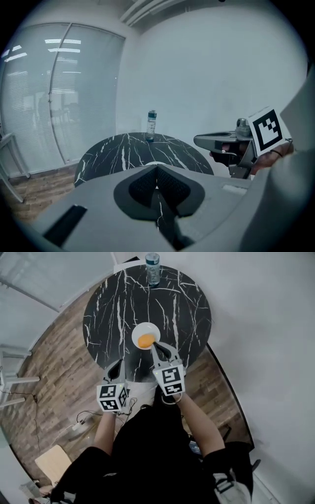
How far is the bottle at (150, 125) from where the picture was taken? Answer: 0.601 meters.
the depth at the spot at (146, 112)? Answer: 1.086 meters.
Please tell me the depth of the spot at (108, 94) as seen from the camera. Answer: 1.104 meters.
At what distance from the camera does the spot at (162, 171) appear? Answer: 0.088 meters.
Depth comparison between the spot at (91, 128) and the spot at (213, 67): which is farther? Answer: The spot at (91, 128).
Distance, the spot at (91, 128) to the bottle at (150, 125)? Answer: 1.158 meters.
